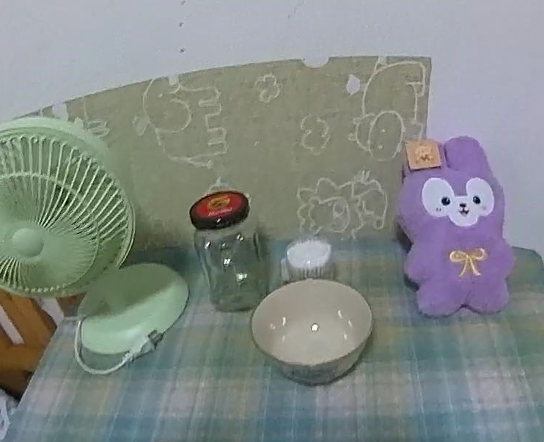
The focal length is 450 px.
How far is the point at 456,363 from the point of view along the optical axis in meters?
0.450

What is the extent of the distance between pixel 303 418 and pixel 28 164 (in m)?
0.367

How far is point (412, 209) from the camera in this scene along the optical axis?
53.0 cm

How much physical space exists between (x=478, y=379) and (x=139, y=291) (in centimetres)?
45.6

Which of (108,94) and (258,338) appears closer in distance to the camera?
(258,338)

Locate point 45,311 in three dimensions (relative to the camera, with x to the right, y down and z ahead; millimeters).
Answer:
(-454, 153, 805)

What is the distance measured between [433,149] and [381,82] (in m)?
0.107

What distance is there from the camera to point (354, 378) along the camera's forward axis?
45.6 centimetres

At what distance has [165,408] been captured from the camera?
460mm

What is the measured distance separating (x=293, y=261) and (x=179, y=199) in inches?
8.83

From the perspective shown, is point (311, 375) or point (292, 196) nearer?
point (311, 375)

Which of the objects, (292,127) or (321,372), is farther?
(292,127)

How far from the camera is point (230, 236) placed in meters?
0.520

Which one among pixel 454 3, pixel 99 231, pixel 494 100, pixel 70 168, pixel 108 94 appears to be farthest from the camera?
pixel 108 94

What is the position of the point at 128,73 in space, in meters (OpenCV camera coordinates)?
(-0.194, -0.205, 0.569)

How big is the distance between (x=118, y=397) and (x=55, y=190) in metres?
0.253

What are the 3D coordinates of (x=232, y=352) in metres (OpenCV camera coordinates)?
(-0.048, 0.153, 0.517)

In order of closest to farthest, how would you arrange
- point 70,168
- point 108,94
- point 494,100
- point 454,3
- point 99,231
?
point 70,168, point 99,231, point 454,3, point 494,100, point 108,94

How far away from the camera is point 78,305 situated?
64.7 cm

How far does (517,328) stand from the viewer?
47.8 centimetres

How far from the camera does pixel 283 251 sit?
2.170 feet

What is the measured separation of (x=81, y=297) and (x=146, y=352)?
193 millimetres

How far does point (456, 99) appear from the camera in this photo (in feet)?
1.753
